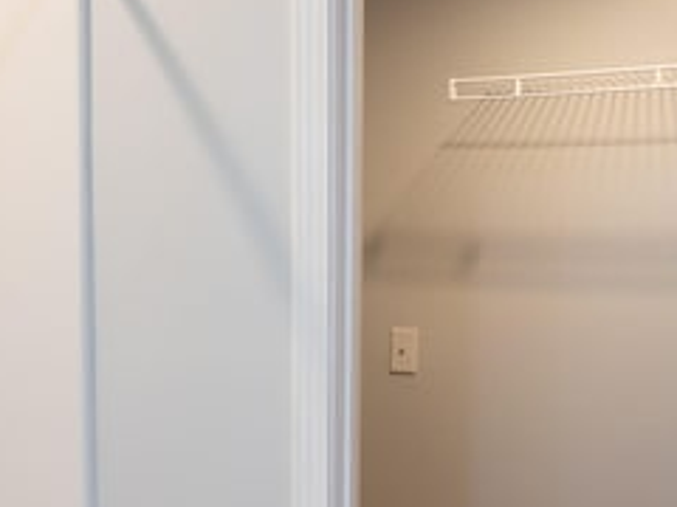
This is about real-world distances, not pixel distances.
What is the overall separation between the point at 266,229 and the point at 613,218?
4.99 feet

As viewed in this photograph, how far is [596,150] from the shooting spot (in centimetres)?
292

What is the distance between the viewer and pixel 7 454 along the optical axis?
1.77 meters

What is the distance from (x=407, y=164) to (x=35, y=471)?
1.62 metres

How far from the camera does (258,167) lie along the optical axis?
161 centimetres

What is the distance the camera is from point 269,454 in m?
1.60

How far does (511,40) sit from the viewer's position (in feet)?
9.83

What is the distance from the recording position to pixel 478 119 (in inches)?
119

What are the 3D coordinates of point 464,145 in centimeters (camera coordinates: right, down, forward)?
(32, -28, 304)

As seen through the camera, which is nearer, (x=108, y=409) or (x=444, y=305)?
(x=108, y=409)

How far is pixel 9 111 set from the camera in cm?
176

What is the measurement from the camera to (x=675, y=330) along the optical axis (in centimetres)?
285

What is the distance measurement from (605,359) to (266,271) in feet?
5.06

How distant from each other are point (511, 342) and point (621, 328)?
0.91 ft

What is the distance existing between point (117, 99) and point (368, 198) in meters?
1.51

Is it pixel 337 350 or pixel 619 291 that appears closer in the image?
pixel 337 350

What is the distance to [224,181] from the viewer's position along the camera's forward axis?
163cm

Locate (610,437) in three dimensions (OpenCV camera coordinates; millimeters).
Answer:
(687, 475, 2917)

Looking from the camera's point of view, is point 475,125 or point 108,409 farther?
point 475,125

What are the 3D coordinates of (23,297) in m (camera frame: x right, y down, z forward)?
(-0.51, 0.07, 1.75)

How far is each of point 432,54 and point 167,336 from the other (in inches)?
64.2
